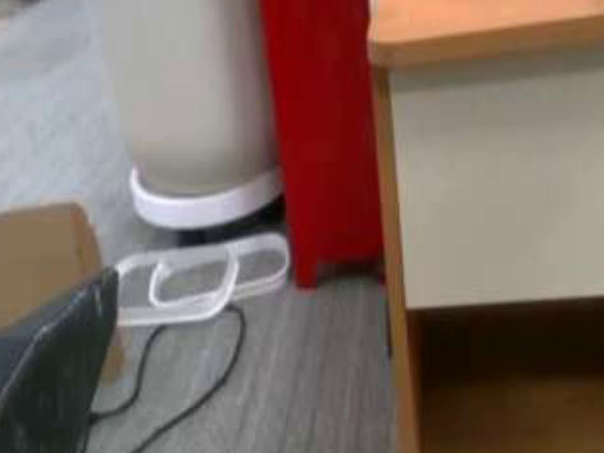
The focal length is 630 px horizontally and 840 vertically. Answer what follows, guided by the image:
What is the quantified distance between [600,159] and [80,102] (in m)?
1.974

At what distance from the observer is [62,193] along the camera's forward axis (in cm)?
158.4

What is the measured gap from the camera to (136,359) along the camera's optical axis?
3.286 feet

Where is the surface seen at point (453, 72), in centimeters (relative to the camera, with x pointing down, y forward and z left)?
(-7.5, 41.3, -9.9)

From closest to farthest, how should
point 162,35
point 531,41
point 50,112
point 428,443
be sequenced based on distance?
point 531,41, point 428,443, point 162,35, point 50,112

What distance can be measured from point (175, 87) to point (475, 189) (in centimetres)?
72.5

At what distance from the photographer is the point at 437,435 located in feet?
2.243

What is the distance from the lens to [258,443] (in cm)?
82.9

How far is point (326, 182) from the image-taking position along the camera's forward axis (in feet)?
3.331

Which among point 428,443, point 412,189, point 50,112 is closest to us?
point 412,189

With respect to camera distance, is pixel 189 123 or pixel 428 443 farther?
pixel 189 123

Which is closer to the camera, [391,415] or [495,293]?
[495,293]

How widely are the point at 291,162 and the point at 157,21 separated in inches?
10.85

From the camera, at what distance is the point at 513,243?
0.454 m

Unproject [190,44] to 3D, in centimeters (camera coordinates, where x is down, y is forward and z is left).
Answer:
(-22.1, 104.2, 18.1)

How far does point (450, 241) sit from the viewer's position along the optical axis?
1.516 feet

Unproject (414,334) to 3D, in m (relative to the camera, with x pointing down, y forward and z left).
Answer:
(0.073, 0.558, -0.101)

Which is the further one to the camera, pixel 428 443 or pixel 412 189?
pixel 428 443

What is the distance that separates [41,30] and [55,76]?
2.757ft

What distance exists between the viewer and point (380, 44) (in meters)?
0.412

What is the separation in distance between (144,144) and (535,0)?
0.831 meters

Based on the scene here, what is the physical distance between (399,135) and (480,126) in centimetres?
5.4

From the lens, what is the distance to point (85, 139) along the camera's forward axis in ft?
6.086
